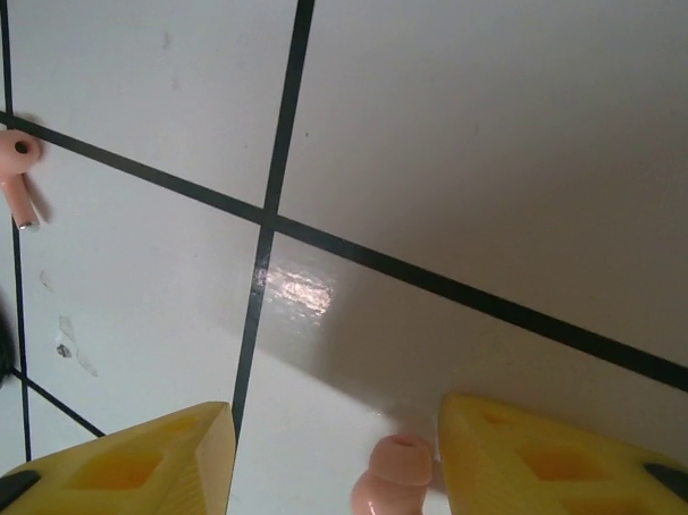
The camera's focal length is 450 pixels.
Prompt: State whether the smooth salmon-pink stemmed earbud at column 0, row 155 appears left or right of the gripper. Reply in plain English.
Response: Left, I think.

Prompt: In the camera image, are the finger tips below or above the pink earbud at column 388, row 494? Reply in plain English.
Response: In the camera image, the finger tips are above the pink earbud at column 388, row 494.

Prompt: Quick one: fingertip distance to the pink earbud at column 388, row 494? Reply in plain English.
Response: Approximately 1.8 cm.

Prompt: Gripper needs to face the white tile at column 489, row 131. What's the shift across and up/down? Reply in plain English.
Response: Correction is 2.6 cm right and 5.8 cm up.

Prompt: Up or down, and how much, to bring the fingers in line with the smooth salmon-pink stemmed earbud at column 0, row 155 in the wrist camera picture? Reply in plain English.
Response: Move 4.2 cm up.

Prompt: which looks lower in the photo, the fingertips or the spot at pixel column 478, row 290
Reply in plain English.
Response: The fingertips are lower in the photo.

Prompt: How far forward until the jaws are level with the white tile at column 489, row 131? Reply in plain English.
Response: Roughly 0.9 cm ahead of the tips.

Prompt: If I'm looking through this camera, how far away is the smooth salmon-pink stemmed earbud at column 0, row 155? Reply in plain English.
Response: It's 12.8 cm away.

